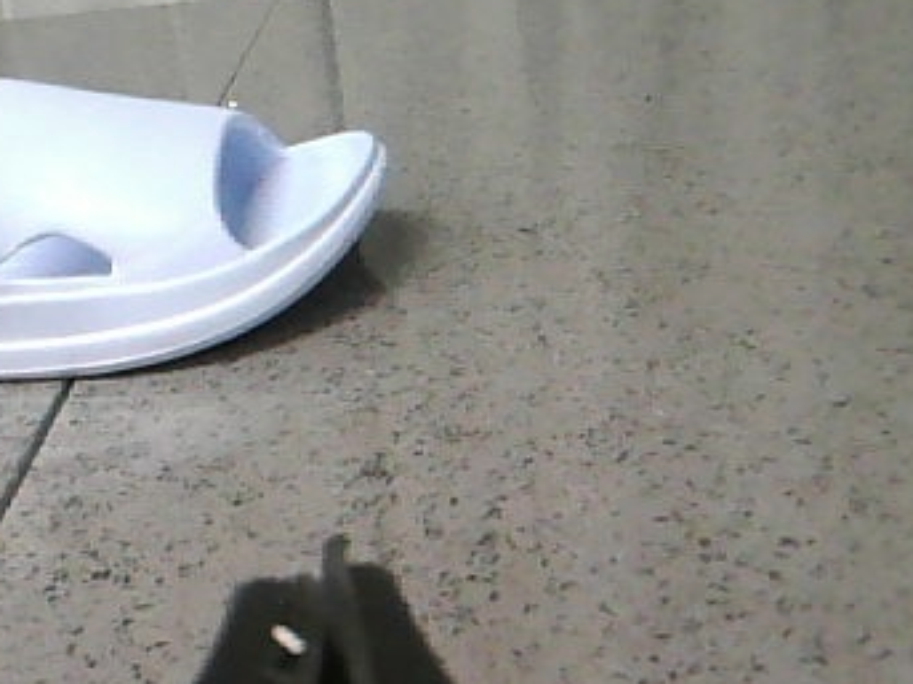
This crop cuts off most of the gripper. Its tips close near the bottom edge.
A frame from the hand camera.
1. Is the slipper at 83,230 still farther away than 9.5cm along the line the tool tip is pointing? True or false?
true
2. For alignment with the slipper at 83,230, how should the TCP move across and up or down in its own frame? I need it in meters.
left 0.060m, down 0.029m
